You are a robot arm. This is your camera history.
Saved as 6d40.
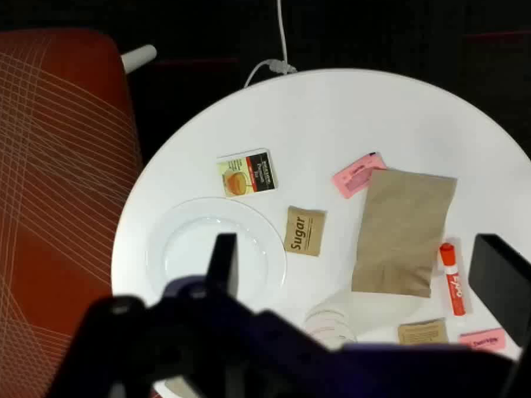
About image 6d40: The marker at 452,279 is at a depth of 56.1 cm.
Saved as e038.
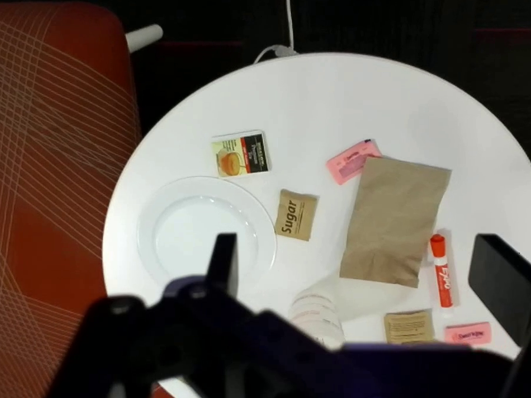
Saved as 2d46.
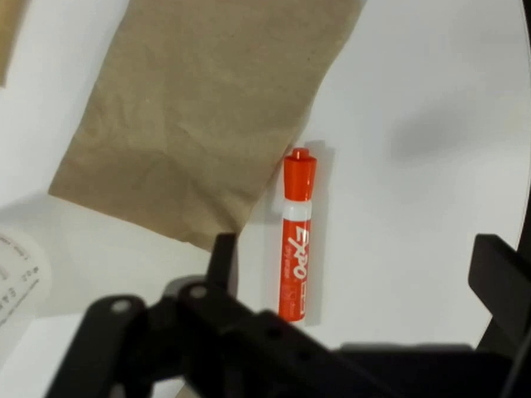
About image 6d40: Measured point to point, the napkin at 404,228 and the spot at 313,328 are 17.0 cm apart.
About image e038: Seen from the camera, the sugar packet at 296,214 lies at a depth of 55.1 cm.
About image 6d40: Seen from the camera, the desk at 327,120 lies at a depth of 50.9 cm.
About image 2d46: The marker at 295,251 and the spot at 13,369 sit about 20.0 cm from each other.
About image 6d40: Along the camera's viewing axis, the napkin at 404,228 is 54.3 cm out.
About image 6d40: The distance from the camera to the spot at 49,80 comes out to 79.0 cm.
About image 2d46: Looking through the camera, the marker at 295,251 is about 24.7 cm away.
